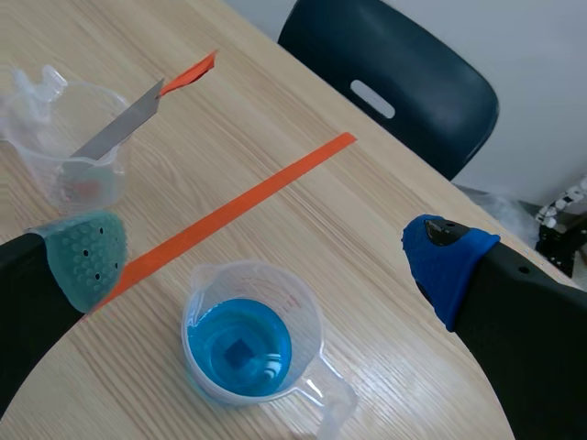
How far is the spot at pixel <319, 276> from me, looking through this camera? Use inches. about 14.9 inches
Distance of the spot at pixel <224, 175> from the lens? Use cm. about 41.5 centimeters
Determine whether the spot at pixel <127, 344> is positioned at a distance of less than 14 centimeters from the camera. no
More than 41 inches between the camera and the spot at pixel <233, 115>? no
